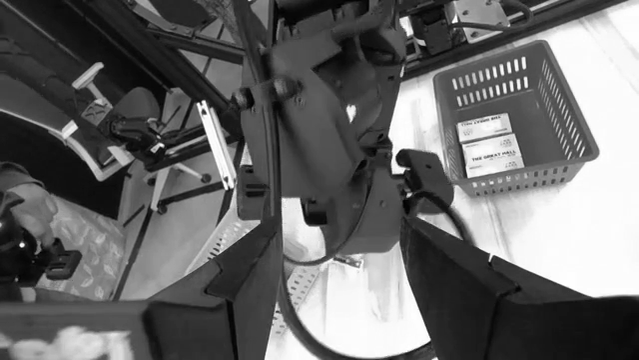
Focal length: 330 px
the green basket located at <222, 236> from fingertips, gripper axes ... 13.9 cm left, 16.7 cm down, 28.2 cm forward.
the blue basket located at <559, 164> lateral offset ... 19.2 cm right.
